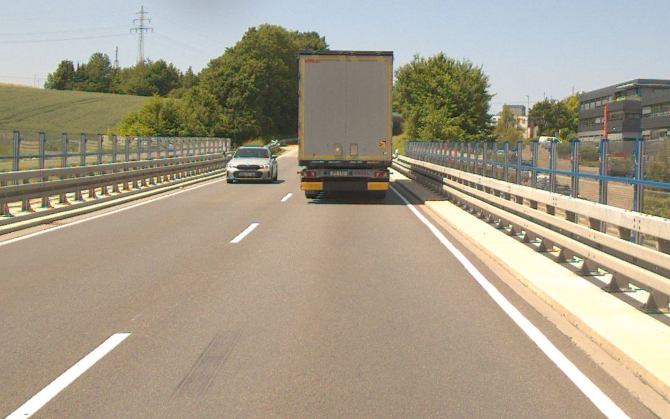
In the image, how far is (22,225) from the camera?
18.2 meters

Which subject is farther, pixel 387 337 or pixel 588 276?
pixel 588 276

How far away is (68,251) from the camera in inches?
588

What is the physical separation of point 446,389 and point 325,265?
6.69 meters

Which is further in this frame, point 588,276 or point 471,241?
point 471,241

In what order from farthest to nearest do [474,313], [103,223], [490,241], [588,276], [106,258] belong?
[103,223] > [490,241] > [106,258] > [588,276] > [474,313]

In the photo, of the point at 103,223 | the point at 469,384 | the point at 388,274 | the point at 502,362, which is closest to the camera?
the point at 469,384

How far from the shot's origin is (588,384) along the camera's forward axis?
6.69m

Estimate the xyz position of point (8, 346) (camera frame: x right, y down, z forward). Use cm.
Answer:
(-256, 102, 798)

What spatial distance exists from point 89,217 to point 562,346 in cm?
1494

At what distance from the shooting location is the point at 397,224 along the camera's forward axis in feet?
64.9

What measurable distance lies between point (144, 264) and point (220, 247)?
2.22 metres

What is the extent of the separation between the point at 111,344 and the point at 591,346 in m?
3.86

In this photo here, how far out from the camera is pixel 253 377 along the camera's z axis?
272 inches

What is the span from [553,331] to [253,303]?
3165 mm

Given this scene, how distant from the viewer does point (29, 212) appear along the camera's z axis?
2091cm

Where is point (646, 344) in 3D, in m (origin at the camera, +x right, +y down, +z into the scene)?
(2.40, 0.99, 7.59)

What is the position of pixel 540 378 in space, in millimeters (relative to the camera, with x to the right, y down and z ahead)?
(1436, 1122, 6954)

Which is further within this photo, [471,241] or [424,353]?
[471,241]

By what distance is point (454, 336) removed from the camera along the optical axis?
8.36 metres

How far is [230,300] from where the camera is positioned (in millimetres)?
10282

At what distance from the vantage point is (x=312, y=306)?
394 inches

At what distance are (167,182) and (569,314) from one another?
27.3 meters
